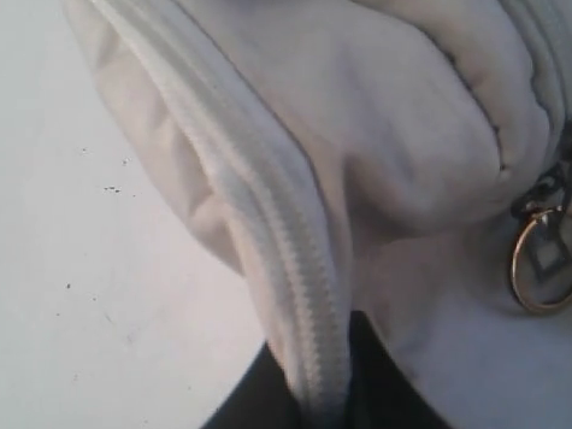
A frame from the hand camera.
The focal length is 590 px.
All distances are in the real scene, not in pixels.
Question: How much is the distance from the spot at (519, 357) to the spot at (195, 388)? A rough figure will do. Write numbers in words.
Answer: sixteen centimetres

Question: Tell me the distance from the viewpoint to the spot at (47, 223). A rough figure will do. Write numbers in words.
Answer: thirty-four centimetres

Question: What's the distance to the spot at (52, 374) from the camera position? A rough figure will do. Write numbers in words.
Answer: thirty-three centimetres

